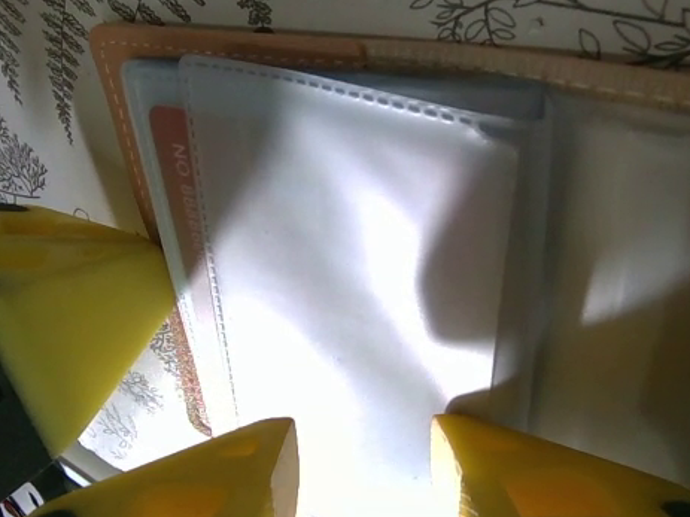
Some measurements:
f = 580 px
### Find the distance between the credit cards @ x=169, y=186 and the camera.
~4.2 in

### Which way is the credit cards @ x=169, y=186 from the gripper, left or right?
Left

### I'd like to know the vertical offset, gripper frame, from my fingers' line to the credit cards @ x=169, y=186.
Up 1.3 in

